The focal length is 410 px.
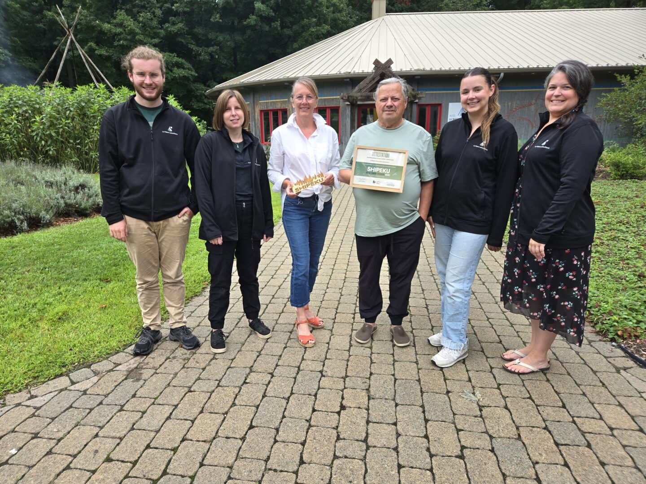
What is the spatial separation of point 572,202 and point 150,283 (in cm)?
341

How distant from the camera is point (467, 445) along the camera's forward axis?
255 cm

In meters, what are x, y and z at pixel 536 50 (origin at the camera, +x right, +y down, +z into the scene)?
(8.84, -7.93, 16.78)

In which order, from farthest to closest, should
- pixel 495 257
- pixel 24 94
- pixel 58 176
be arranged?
pixel 24 94, pixel 58 176, pixel 495 257

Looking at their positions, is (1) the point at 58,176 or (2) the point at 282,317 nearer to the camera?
(2) the point at 282,317

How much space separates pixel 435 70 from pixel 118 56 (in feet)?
77.5

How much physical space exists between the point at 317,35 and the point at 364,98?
1965 centimetres

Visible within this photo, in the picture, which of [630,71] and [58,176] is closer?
[58,176]

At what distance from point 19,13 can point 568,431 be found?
40.2m

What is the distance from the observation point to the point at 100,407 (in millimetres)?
2934

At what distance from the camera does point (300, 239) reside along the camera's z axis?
3.71 m

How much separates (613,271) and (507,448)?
3921 mm

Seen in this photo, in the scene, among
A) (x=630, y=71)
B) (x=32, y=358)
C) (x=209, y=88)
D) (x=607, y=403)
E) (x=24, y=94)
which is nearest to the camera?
(x=607, y=403)

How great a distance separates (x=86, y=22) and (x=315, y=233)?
33.4 metres

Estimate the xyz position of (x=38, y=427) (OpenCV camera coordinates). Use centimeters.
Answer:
(-192, 125, 273)

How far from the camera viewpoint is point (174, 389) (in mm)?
3131

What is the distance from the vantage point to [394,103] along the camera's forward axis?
3.22 m

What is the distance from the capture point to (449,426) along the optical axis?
2715 millimetres

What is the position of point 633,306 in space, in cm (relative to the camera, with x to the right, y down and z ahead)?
(328, 68, 428)

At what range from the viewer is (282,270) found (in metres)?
5.93

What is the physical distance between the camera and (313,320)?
4133 mm

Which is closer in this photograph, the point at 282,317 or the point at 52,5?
the point at 282,317

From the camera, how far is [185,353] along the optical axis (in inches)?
144
